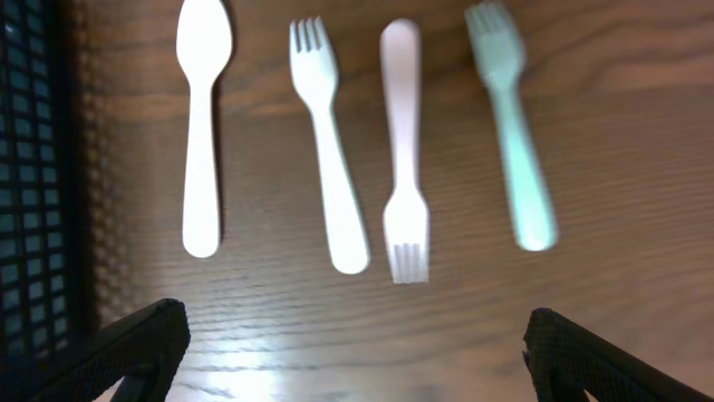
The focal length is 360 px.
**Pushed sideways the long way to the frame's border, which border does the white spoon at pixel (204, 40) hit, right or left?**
right

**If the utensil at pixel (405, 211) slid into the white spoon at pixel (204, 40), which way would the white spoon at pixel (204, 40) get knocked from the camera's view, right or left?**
left

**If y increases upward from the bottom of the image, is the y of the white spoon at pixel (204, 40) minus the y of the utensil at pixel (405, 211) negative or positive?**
positive

